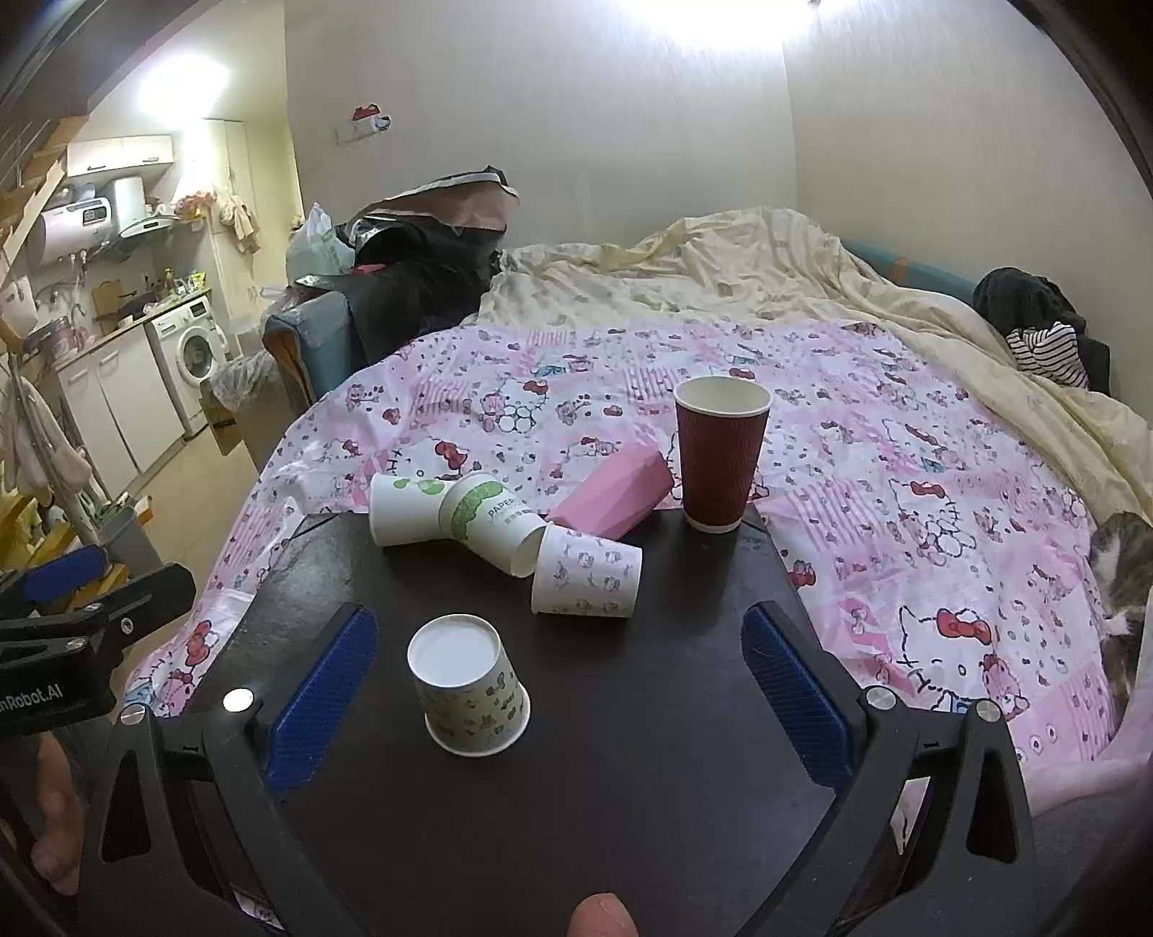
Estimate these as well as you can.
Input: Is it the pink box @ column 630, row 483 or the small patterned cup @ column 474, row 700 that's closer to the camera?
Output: the small patterned cup
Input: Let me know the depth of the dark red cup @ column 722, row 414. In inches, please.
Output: roughly 12.9 inches
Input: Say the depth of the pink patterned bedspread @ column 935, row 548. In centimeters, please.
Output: roughly 31.3 centimeters
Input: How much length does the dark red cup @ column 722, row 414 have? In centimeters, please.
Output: roughly 14.6 centimeters
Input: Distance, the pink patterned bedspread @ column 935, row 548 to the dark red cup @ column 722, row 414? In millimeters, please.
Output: roughly 267 millimeters
